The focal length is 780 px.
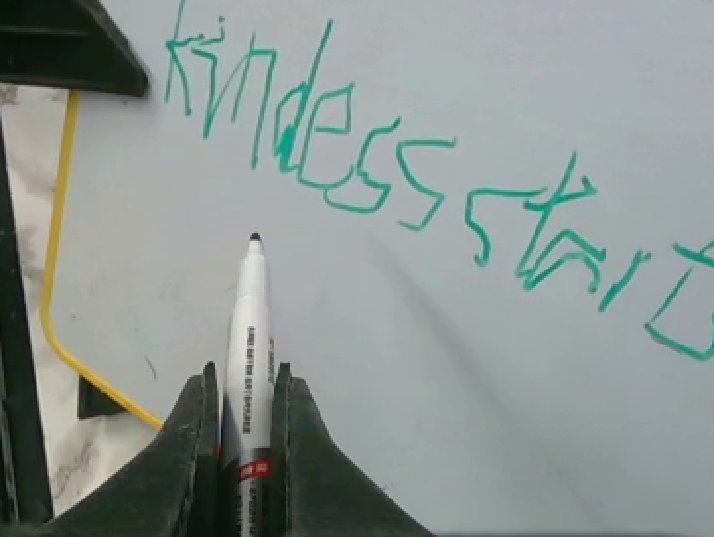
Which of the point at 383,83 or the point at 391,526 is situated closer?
the point at 391,526

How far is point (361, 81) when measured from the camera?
11.08 inches

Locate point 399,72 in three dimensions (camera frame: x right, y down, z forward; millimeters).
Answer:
(14, -68, 273)

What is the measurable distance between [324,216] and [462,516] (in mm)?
133

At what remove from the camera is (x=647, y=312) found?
25.6 centimetres

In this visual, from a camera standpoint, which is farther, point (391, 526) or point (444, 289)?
point (444, 289)

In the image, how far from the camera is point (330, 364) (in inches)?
13.03

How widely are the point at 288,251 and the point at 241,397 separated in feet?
0.617

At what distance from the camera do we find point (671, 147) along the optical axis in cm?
23.4

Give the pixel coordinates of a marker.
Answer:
[247,350]

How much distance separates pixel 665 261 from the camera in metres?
0.248

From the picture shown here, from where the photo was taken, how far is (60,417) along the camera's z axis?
0.485 m

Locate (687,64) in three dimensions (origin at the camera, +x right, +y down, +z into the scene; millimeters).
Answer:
(91, -57, 225)

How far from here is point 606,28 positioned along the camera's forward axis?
233mm

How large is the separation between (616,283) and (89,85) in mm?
235

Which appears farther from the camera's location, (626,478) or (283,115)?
(283,115)

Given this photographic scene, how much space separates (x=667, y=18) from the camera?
0.224 metres

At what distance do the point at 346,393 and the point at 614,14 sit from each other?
0.594 feet
